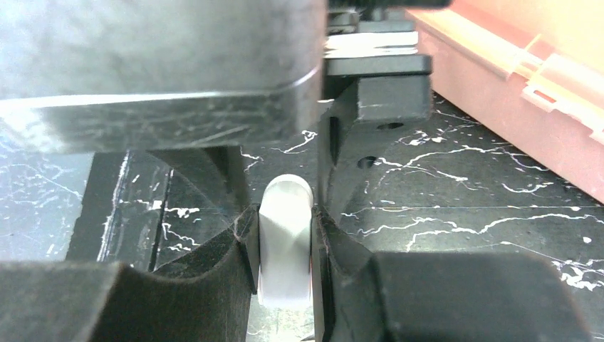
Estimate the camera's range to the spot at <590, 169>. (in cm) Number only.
22.9
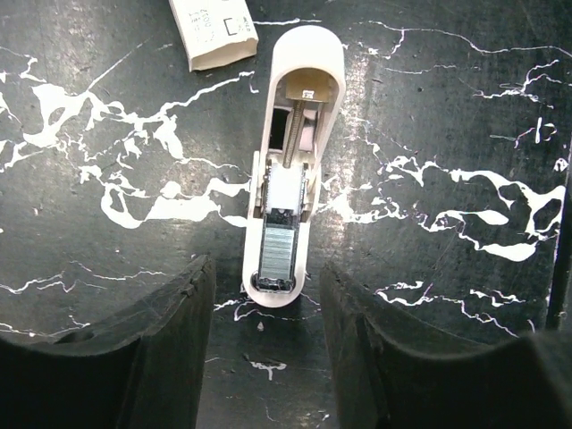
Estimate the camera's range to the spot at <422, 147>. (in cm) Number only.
18.3
